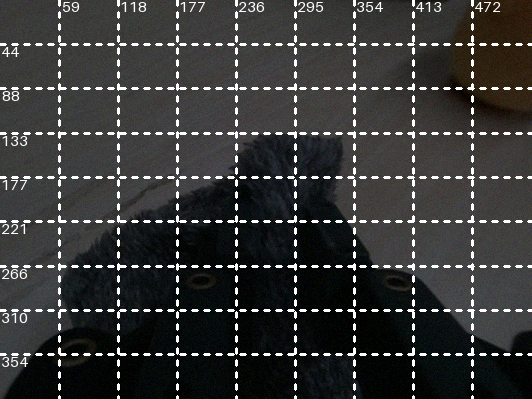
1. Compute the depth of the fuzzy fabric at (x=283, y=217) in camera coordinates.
approximately 97 mm
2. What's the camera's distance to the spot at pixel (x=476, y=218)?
approximately 255 mm
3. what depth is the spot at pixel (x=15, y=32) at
approximately 289 mm
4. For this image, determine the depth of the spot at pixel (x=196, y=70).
approximately 298 mm
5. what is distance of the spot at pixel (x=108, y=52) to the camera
approximately 294 mm
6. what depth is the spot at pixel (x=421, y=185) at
approximately 265 mm
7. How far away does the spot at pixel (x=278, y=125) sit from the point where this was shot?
approximately 276 mm
